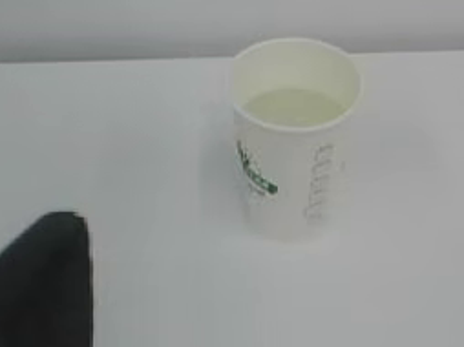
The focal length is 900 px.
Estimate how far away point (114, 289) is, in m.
0.553
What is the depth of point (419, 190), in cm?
62.1
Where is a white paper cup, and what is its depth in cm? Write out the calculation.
Pixel: (305, 81)
Edge pixels: (295, 39), (295, 238)
Size in pixels = 238 - 39 = 199 px
Real size ≈ 12.8 cm
Depth = focal length * real size / size in pixels = 900 * 12.8 / 199 = 57.9 cm
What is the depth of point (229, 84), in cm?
53.5
